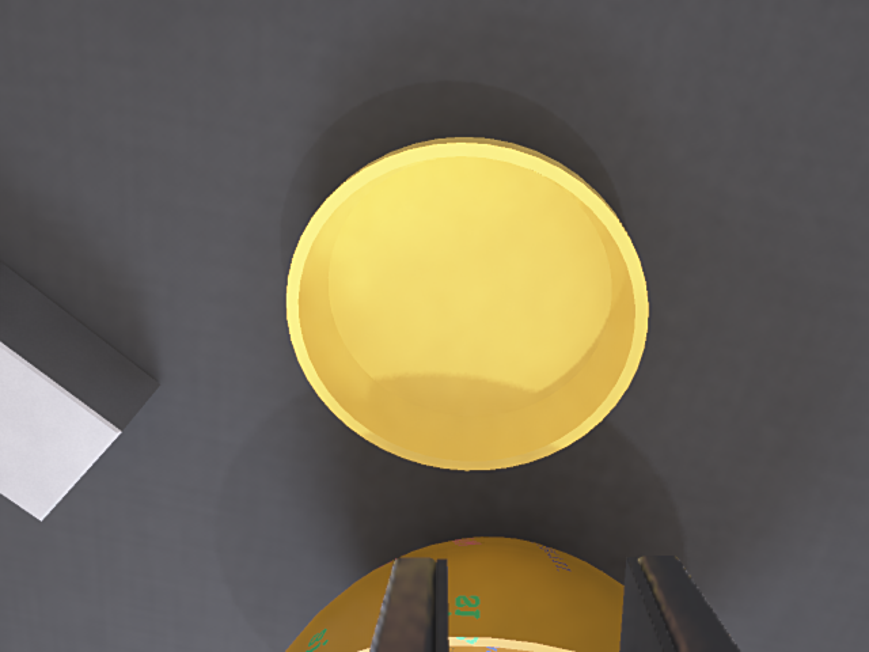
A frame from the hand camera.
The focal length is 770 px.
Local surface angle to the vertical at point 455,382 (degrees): 90 degrees
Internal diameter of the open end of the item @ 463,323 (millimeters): 87 millimetres
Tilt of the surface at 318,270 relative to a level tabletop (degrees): 69 degrees
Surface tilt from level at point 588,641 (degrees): 87 degrees
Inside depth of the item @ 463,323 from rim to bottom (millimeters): 17 millimetres
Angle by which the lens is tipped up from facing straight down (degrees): 27 degrees
